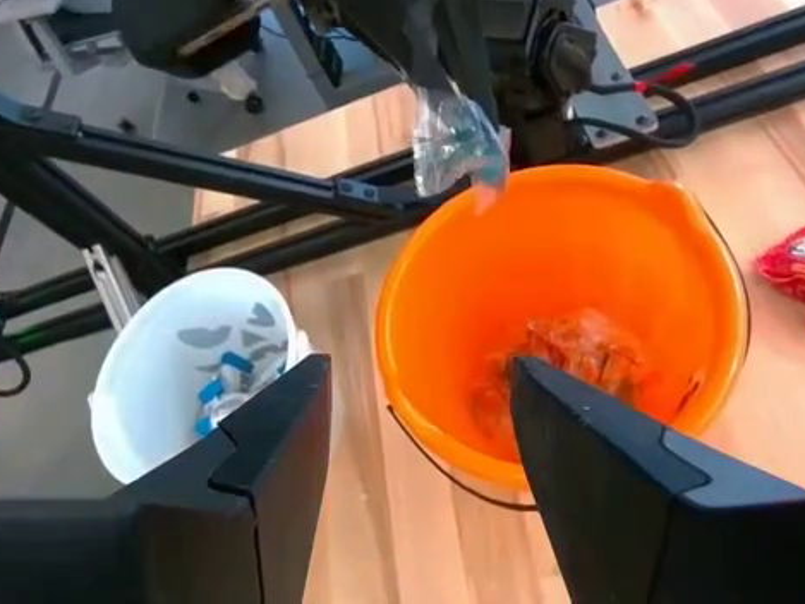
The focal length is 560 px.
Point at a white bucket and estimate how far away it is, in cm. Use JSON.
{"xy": [220, 313], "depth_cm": 41.1}
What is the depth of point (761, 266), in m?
0.348
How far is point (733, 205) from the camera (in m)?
0.392
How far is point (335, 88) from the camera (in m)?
1.563
